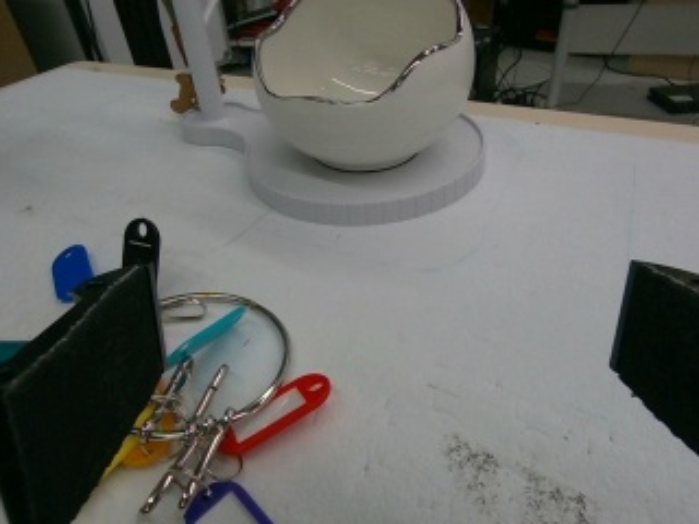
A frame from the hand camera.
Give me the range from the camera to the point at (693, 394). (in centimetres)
7.3 cm.
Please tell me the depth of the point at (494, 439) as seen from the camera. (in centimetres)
17.2 cm.
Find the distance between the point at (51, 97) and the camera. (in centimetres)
51.2 cm.
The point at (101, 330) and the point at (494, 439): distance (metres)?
0.145 m.
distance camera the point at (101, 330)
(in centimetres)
7.2 cm.
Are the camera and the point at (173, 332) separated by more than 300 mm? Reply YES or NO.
NO.
